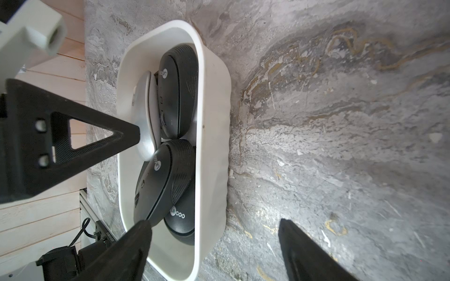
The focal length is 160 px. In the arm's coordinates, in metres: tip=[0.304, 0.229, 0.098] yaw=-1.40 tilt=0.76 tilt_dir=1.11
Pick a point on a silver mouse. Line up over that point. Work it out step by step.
Silver mouse: pixel (145, 116)
Where the gripper would land: (268, 188)
Gap right in the picture ≈ -0.113 m
Gap up in the picture ≈ 0.070 m
Picture right, in the arm's axes = (cos(yaw), sin(yaw)) = (cos(-1.40), sin(-1.40)) = (0.170, -0.985)
Picture up, in the arm's axes = (-sin(yaw), cos(yaw)) = (0.985, 0.170)
Move = gap right × picture right + gap up × picture up = -0.113 × (0.170, -0.985) + 0.070 × (0.985, 0.170) = (0.050, 0.123) m
Goal = tip + move = (0.304, 0.229) + (0.050, 0.123) = (0.354, 0.352) m
Distance to move = √(0.050² + 0.123²) = 0.133 m
Lined up before moving (within 0.02 m)? 0.133 ≥ 0.02, so no
